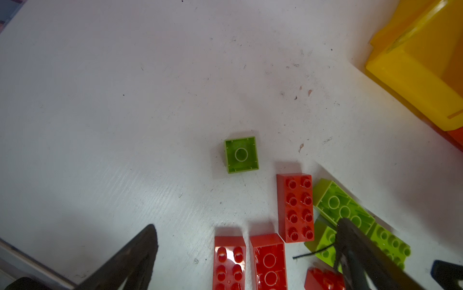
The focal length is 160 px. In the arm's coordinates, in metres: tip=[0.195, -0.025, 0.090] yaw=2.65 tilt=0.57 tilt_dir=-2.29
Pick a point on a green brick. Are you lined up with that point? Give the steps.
Green brick: pixel (240, 148)
Where the gripper would land: (220, 198)
Offset right in the picture ≈ 0.018 m
Offset up in the picture ≈ 0.051 m
Picture right, in the arm's axes = (cos(yaw), sin(yaw)) = (cos(2.65), sin(2.65)) = (-0.882, 0.472)
Picture up, in the arm's axes = (-sin(yaw), cos(yaw)) = (-0.472, -0.882)
Move = offset right × picture right + offset up × picture up = 0.018 × (-0.882, 0.472) + 0.051 × (-0.472, -0.882) = (-0.040, -0.036) m
Goal = tip + move = (0.195, -0.025) + (-0.040, -0.036) = (0.155, -0.061) m
Distance to move = √((-0.040)² + (-0.036)²) = 0.054 m
Lined up (within 0.02 m)? 0.054 ≥ 0.02, so no
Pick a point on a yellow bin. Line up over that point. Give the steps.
Yellow bin: pixel (415, 61)
Where the gripper would land: (220, 198)
Offset right in the picture ≈ 0.196 m
Offset up in the picture ≈ 0.133 m
Picture right, in the arm's axes = (cos(yaw), sin(yaw)) = (cos(2.65), sin(2.65)) = (-0.882, 0.472)
Picture up, in the arm's axes = (-sin(yaw), cos(yaw)) = (-0.472, -0.882)
Move = offset right × picture right + offset up × picture up = 0.196 × (-0.882, 0.472) + 0.133 × (-0.472, -0.882) = (-0.236, -0.025) m
Goal = tip + move = (0.195, -0.025) + (-0.236, -0.025) = (-0.041, -0.050) m
Distance to move = √((-0.236)² + (-0.025)²) = 0.237 m
Lined up to begin with (within 0.02 m)? 0.237 ≥ 0.02, so no
